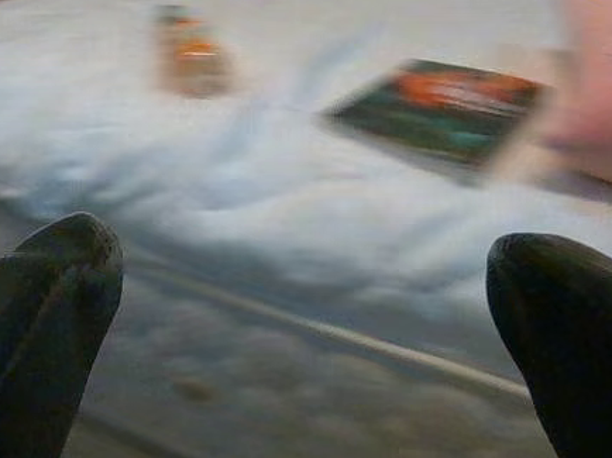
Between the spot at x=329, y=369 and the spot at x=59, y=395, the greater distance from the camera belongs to the spot at x=329, y=369.
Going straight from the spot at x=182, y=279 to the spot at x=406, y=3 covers 64.1 centimeters.
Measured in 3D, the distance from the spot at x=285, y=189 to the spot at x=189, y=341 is 15.7 centimeters.
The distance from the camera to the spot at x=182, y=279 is 46.0 centimeters.
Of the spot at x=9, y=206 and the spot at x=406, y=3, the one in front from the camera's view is the spot at x=9, y=206.
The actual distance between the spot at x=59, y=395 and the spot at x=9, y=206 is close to 48.0 centimeters.
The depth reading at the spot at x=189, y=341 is 48.9 centimeters.
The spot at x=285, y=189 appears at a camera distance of 44.8 centimeters.
